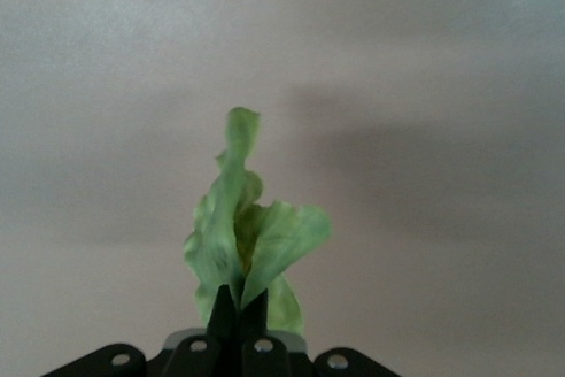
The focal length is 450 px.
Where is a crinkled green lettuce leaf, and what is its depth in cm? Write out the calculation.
Pixel: (241, 246)
Edges: (196, 207), (321, 242)
Size in the image = √((321 − 196)² + (242 − 207)²) = 130 px
Actual size ≈ 4.7 cm
Depth = focal length × actual size / size in the image = 450 × 4.7 / 130 = 16.3 cm
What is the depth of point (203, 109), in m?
0.287
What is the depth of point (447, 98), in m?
0.276
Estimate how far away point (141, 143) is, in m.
0.296
